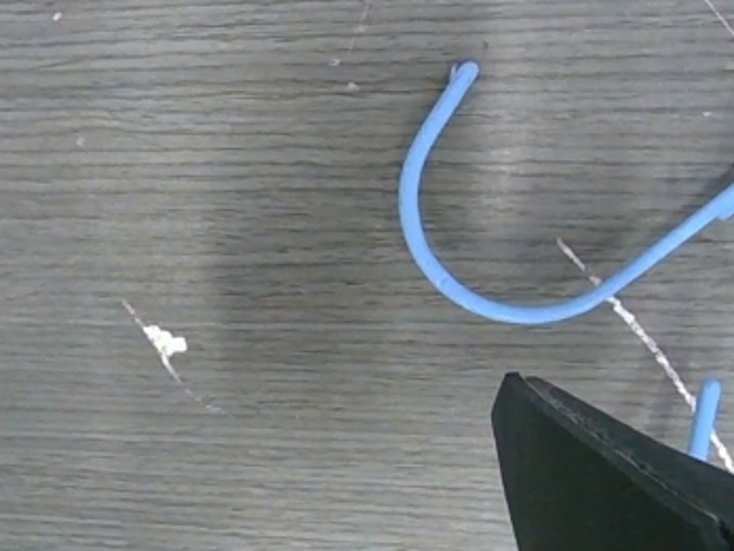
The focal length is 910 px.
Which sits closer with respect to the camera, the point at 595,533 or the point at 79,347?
the point at 595,533

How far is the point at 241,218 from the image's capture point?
0.710 ft

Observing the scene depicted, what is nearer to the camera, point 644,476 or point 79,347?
point 644,476

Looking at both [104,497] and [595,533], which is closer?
[595,533]

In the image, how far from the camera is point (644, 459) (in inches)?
4.21

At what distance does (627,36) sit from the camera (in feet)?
0.678

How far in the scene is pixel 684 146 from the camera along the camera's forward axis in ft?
0.688

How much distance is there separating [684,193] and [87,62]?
5.50 inches

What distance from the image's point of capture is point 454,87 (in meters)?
0.206

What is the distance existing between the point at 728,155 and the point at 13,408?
0.591ft

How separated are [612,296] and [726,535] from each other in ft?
0.436

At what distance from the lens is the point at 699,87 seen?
20.8cm

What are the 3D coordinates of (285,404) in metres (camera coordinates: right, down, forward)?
(-0.020, 0.032, 0.223)

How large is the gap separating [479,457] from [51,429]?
108 millimetres

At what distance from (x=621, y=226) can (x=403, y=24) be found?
66 mm

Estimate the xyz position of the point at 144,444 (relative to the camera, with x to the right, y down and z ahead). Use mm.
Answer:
(-57, 43, 226)

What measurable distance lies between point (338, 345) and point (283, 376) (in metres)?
0.016

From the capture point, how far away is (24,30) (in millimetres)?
212

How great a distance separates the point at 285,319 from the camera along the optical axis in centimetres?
22.0

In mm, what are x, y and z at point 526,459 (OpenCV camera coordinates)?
(23, 27, 137)

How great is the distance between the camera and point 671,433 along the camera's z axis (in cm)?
22.0
